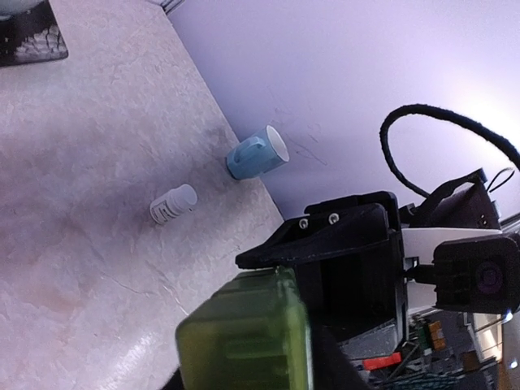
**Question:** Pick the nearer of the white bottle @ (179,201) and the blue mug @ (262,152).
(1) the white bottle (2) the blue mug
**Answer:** 1

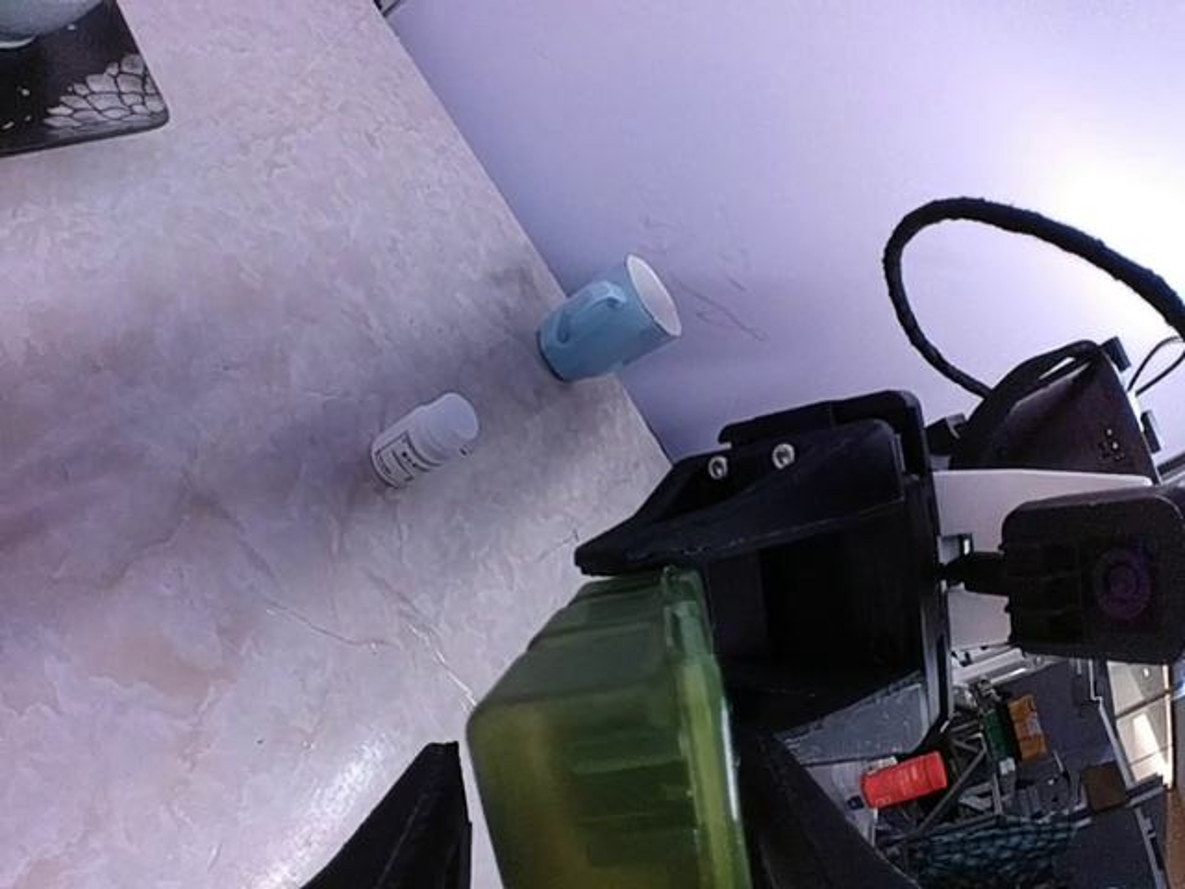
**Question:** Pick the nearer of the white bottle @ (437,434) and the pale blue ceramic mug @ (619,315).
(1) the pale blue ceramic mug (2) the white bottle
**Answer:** 2

